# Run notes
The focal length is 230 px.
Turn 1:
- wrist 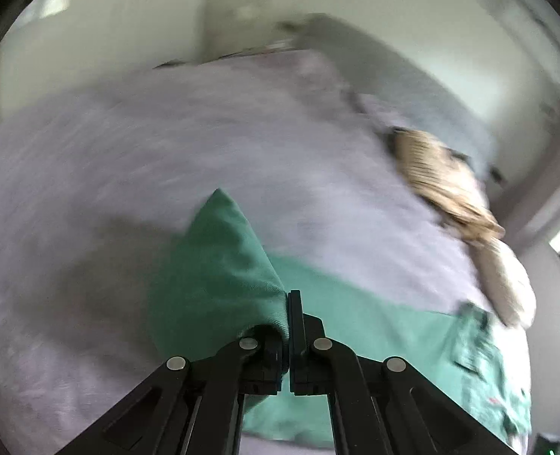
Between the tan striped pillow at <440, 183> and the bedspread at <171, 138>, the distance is 0.777 meters.
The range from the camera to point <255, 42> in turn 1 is 1.195 meters.
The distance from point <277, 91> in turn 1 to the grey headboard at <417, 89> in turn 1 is 1.098 meters.
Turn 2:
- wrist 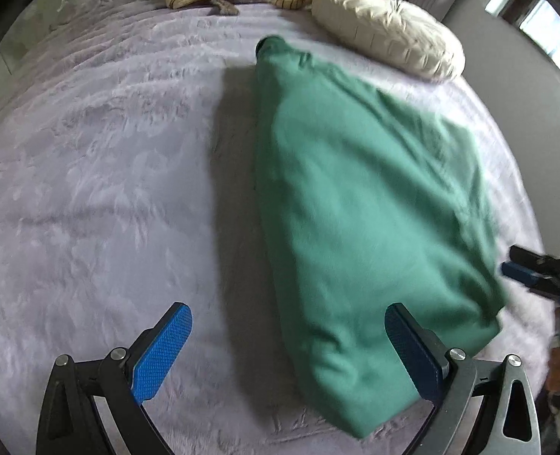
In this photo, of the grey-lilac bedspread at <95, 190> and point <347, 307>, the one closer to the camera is point <347, 307>.
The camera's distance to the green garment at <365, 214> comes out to 0.162 meters.
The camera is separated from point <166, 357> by 0.079 meters.
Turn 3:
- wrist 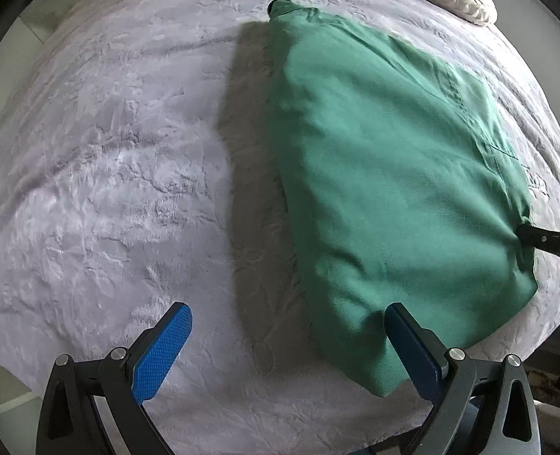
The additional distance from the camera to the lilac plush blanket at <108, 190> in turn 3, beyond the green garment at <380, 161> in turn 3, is 0.044 meters.
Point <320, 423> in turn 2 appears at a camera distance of 0.131 meters.
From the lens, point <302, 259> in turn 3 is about 0.131 meters away.
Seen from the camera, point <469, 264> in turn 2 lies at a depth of 0.174 meters.
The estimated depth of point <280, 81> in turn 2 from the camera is 0.184 meters.
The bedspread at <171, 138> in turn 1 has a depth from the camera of 0.315 meters.
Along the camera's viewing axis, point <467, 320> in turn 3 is 0.113 meters out.
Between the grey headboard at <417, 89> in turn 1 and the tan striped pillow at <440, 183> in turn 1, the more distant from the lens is the grey headboard.
